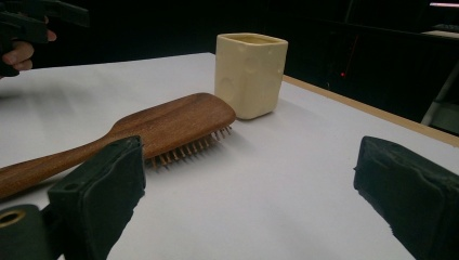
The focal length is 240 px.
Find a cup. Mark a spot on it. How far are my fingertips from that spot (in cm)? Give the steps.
Where the fingertips would meet: pixel (247, 143), depth ≈ 11.2 cm
Cup: pixel (250, 53), depth ≈ 29.4 cm
Ahead = object depth − fingertip depth = 29.4 − 11.2 = 18.2 cm
Right of the fingertips ≈ 1.8 cm
Down from the fingertips ≈ -10.2 cm
Straight-line distance = √(ahead² + right² + down²) = √(18.2² + 1.8² + (-10.2)²) = 20.9 cm
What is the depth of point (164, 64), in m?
0.569
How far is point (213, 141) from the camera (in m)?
0.296
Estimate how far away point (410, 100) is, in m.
1.397
